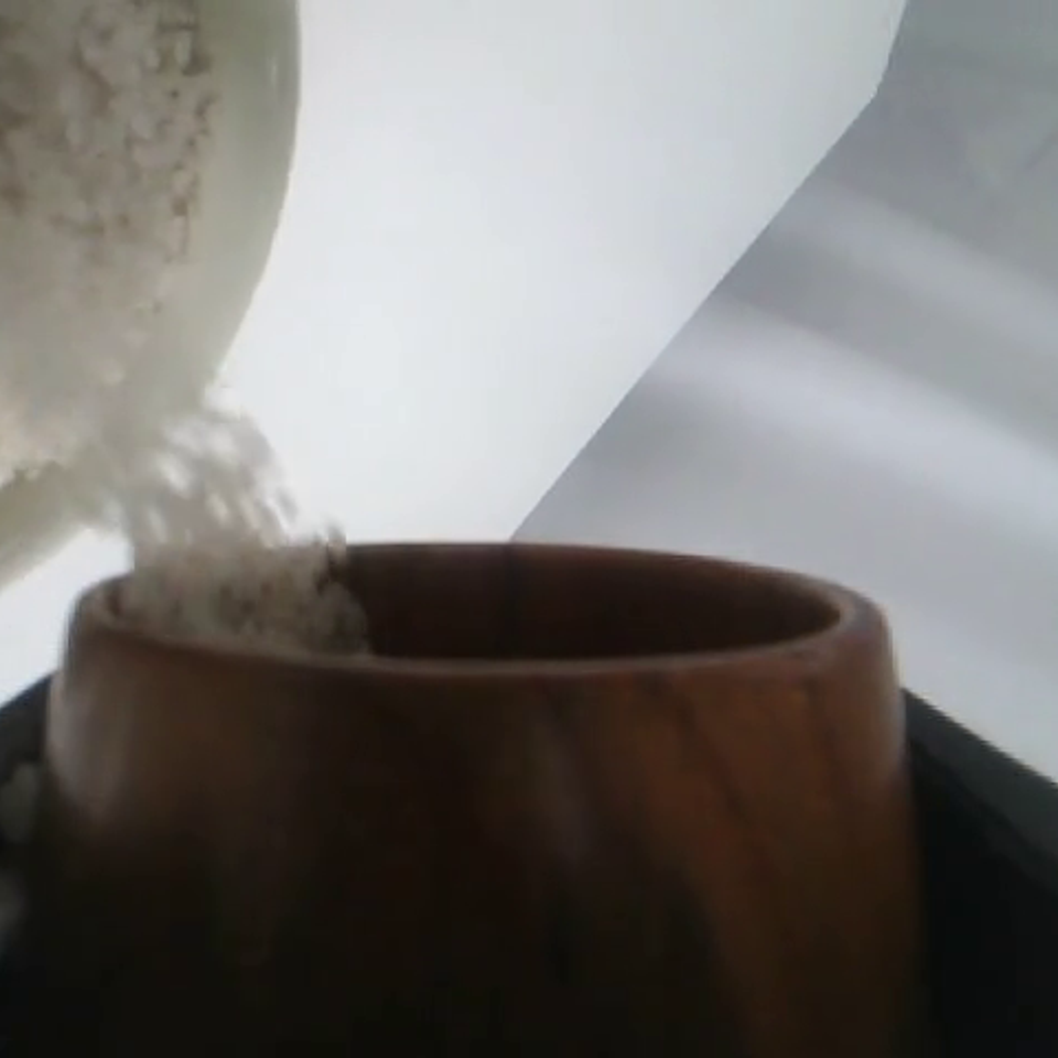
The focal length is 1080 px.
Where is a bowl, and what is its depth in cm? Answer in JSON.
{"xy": [203, 270], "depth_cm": 17.9}
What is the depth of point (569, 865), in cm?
6.8
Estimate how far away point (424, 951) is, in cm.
6.7
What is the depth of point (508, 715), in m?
0.068
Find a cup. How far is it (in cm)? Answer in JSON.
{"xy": [474, 796], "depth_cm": 6.8}
